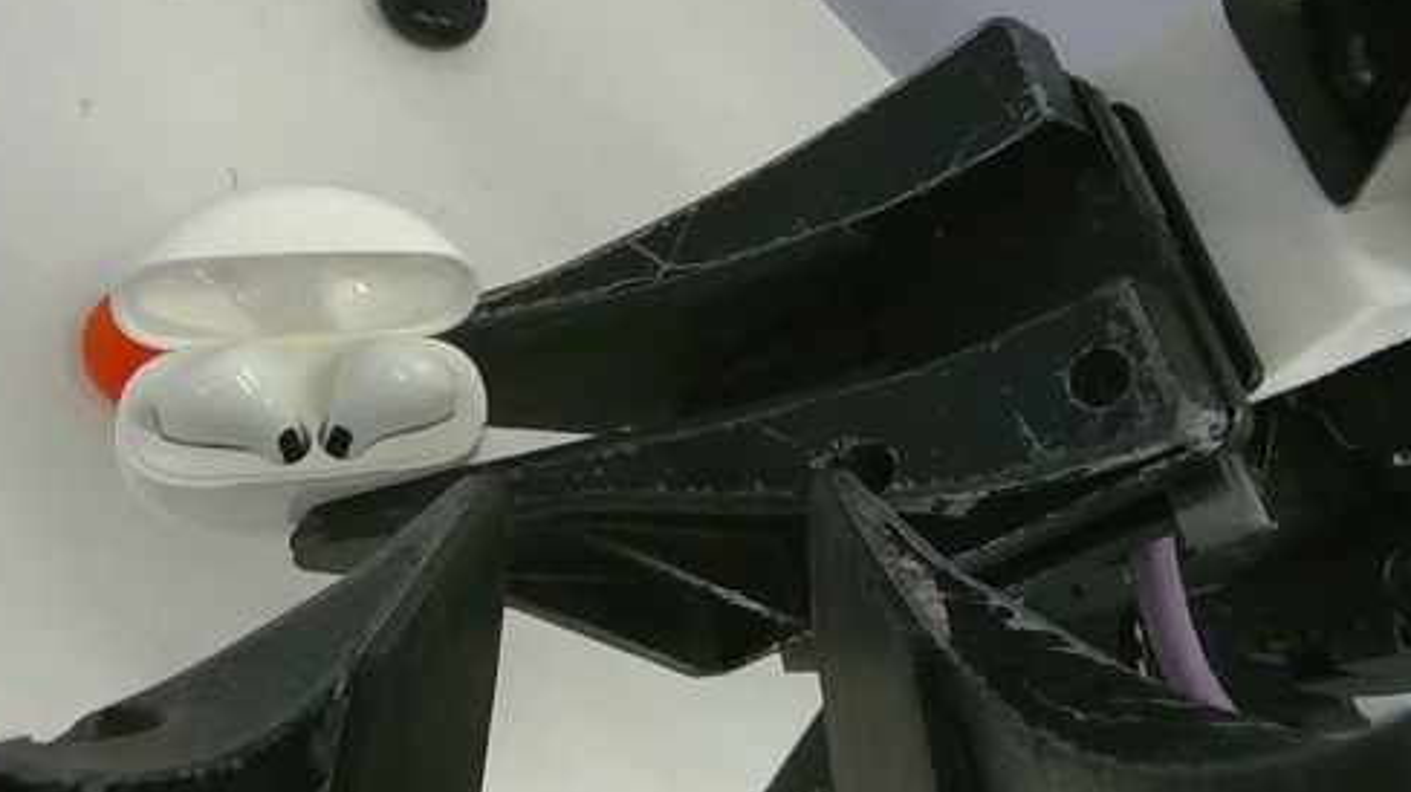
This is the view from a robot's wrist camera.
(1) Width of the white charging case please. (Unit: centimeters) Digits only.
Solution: 4.1
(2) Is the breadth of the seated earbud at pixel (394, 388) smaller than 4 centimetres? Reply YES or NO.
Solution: YES
